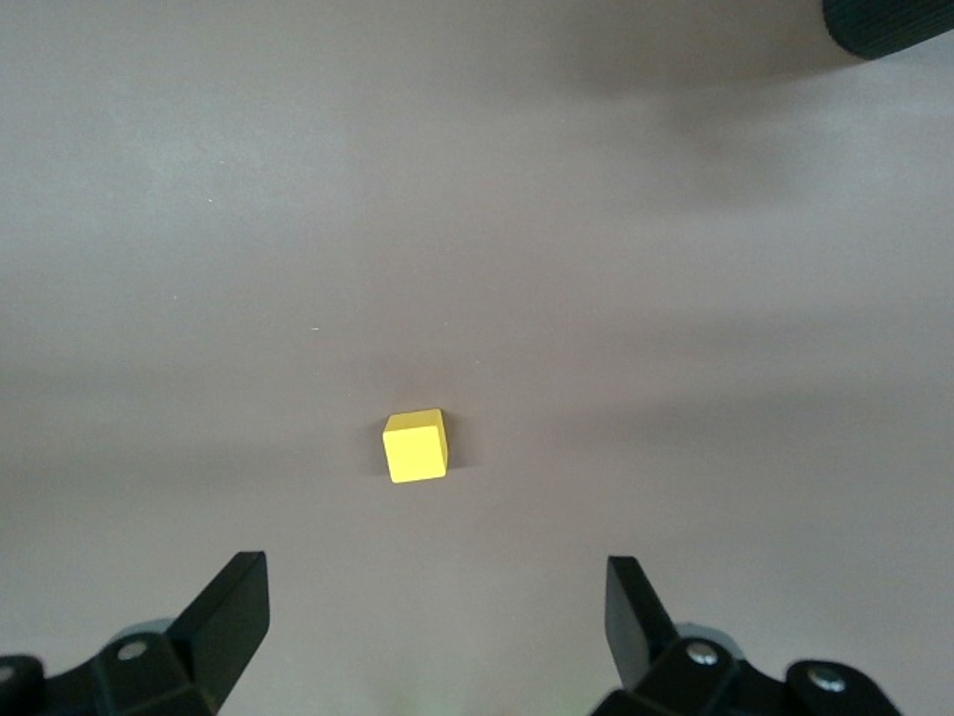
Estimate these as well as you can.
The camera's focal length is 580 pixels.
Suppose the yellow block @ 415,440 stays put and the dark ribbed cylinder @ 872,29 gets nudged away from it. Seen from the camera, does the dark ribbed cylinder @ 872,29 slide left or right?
Right.

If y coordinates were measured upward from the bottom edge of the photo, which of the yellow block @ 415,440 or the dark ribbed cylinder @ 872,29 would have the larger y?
The dark ribbed cylinder.

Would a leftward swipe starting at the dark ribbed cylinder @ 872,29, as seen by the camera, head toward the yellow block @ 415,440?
Yes.

